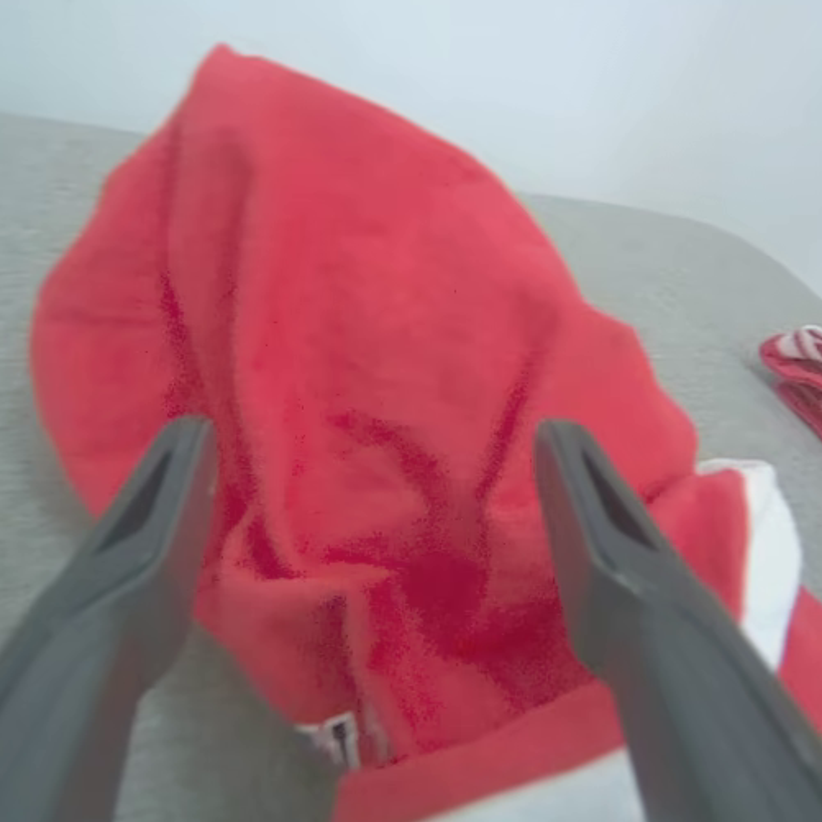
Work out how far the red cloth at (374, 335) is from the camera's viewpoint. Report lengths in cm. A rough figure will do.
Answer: 15
